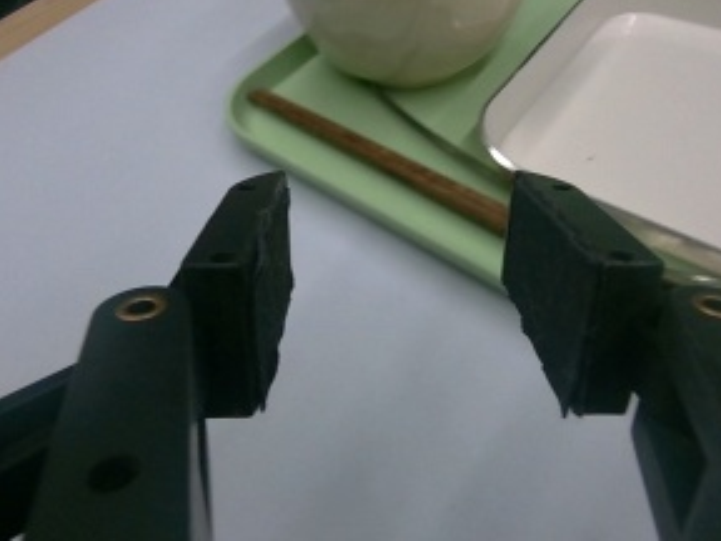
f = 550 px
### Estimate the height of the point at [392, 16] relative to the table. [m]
Its height is 0.058 metres.

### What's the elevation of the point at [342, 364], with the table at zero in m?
Its height is 0.000 metres.

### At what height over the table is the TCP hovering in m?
The drop is 0.086 metres.

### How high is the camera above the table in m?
The camera is at 0.168 metres.

